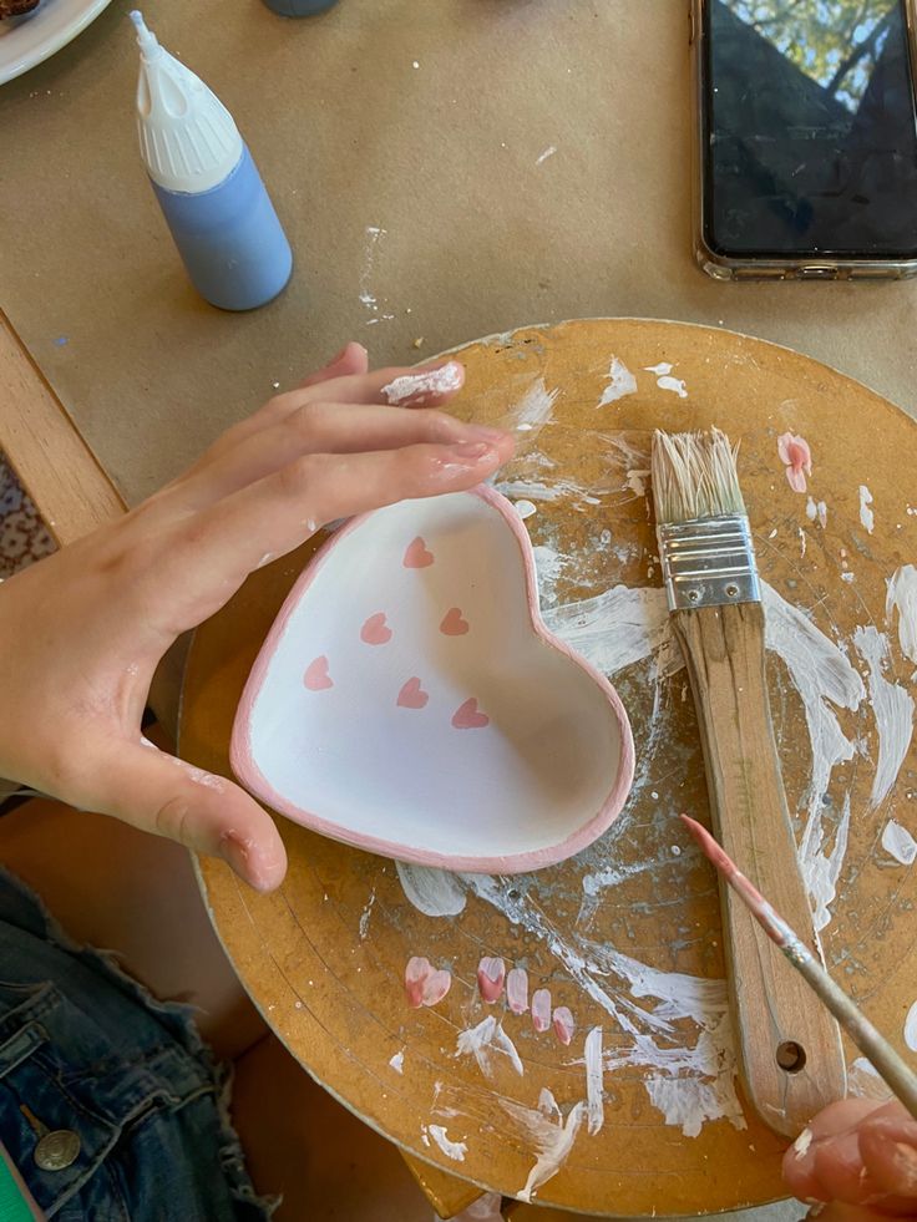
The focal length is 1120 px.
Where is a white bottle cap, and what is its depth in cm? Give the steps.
Pixel: (181, 122)
Edges: (133, 13), (209, 188)
Apparent size = √((209 - 133)² + (188 - 13)²) = 191 px
Actual size ≈ 5.4 cm
Depth = focal length · actual size / apparent size = 1120 · 5.4 / 191 = 31.7 cm
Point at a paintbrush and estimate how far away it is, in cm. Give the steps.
Pixel: (741, 772)
Edges: (687, 434), (796, 1131)
Apparent size = √((796 - 687)² + (1131 - 434)²) = 705 px
Actual size ≈ 20.4 cm
Depth = focal length · actual size / apparent size = 1120 · 20.4 / 705 = 32.4 cm
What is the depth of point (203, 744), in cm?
33.1
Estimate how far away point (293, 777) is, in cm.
31.3
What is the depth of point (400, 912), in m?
0.322
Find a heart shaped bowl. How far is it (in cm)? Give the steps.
Pixel: (432, 696)
Edges: (305, 573), (589, 842)
Apparent size = √((589 - 305)² + (842 - 573)²) = 391 px
Actual size ≈ 11.4 cm
Depth = focal length · actual size / apparent size = 1120 · 11.4 / 391 = 32.7 cm
